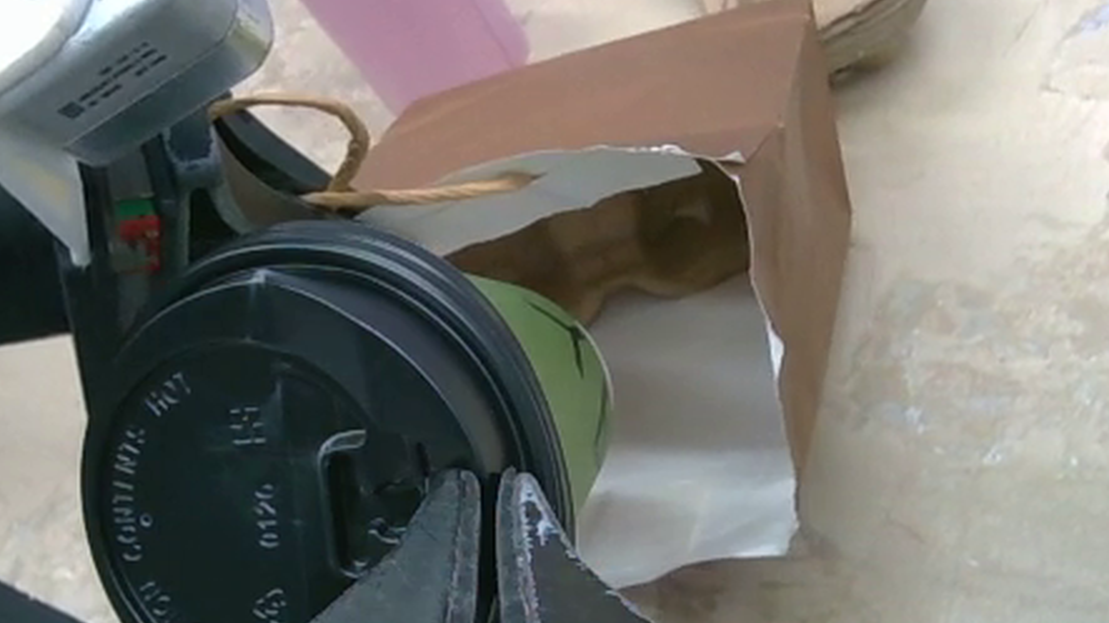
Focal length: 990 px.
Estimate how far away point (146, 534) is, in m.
0.17
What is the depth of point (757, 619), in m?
0.42
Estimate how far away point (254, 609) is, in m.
0.16
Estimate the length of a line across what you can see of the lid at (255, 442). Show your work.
Actual span: about 7.9 cm
Edges: (85, 517), (507, 332)
Span in the image = sqrt((507 - 85)^2 + (517 - 332)^2) = 461 px
